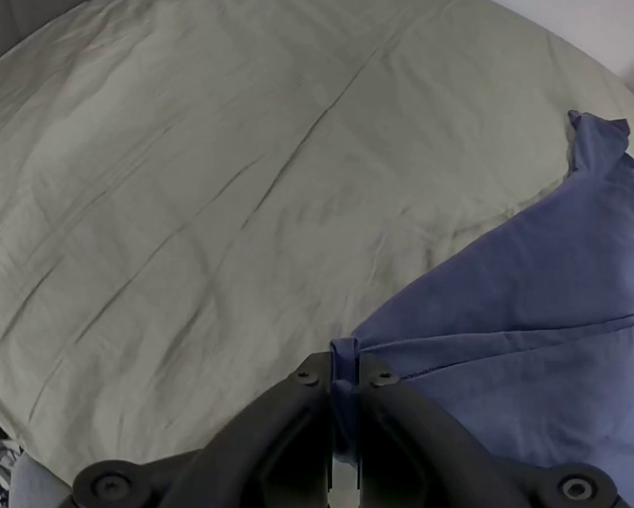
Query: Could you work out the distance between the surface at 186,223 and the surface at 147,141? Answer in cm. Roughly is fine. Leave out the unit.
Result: 9
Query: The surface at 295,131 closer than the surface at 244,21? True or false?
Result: True
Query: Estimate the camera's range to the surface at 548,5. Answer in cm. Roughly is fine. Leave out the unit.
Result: 60
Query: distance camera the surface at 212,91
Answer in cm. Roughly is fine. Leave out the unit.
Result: 27
